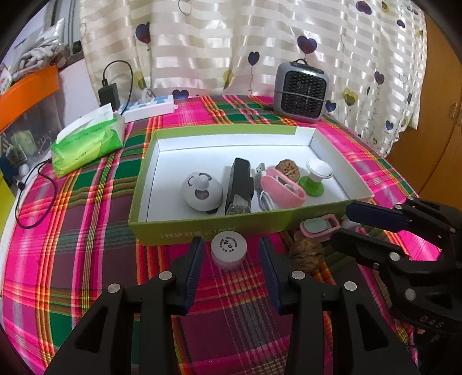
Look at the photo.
Using screen coordinates where y increases downward, is the dy needed to move a cursor from the grey mini heater to the white round gadget negative or positive? Positive
If a gradient fades the image to black at its top edge, which of the grey mini heater or the green-footed knob would be dimmed more? The grey mini heater
If the walnut were moved halfway toward the white power strip, would it then be left of the white power strip in the camera's view? No
In normalised coordinates running from -1 at the left edge to +1 at the right edge, is the green-footed knob's horizontal coordinate negative or positive? Positive
Does a push to the right in the image carry the green tissue pack away from or toward the grey mini heater? Toward
Between saying the grey mini heater is on the photo's right and saying it is on the photo's left, which is accurate, the second or the first? The first
